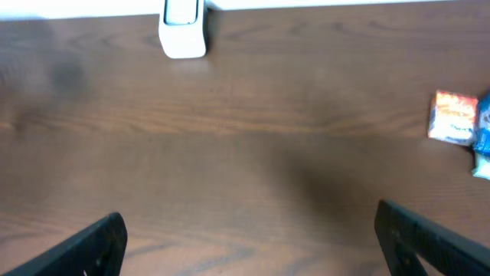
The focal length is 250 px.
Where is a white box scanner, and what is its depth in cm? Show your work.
Position in the image: (181, 26)
Edges: (158, 29), (204, 29)
Size in the image = 204 − 158 = 46 px
Real size ≈ 9.0 cm
Depth = focal length × real size ÷ size in the image = 250 × 9.0 ÷ 46 = 48.9 cm
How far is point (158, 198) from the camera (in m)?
0.377
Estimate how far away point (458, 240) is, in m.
0.062
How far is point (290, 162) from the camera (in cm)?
38.4
